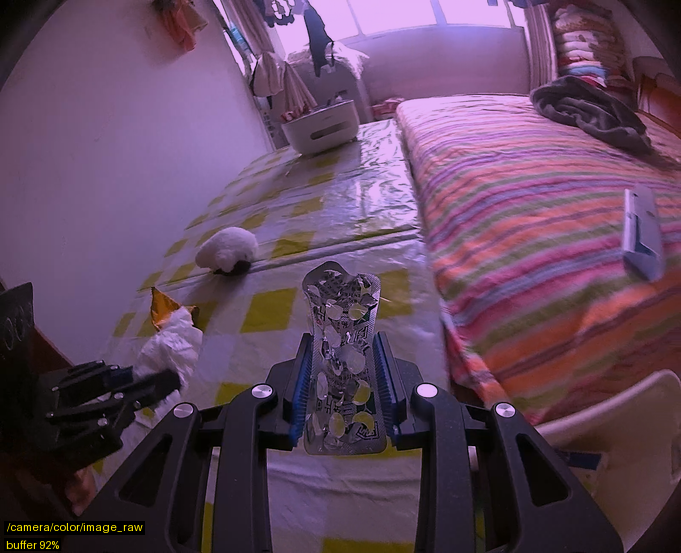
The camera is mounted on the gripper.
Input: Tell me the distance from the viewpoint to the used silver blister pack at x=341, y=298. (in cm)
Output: 12.5 cm
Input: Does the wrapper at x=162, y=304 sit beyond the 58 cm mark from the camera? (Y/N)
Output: N
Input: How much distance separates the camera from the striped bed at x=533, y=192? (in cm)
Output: 25.4 cm
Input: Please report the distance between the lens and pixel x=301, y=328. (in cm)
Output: 22.9 cm
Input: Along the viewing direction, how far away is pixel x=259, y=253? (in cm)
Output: 35.4 cm
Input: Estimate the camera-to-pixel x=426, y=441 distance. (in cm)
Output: 6.3 cm
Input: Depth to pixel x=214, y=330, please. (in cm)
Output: 26.2 cm
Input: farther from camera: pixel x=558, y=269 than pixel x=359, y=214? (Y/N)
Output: N
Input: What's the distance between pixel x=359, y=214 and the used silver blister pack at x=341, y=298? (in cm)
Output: 24.2 cm
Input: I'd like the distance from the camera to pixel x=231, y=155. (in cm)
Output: 106.7 cm
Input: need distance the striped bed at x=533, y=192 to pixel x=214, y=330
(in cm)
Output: 41.8 cm
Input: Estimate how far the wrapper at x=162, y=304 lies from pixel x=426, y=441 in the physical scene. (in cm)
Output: 32.0 cm
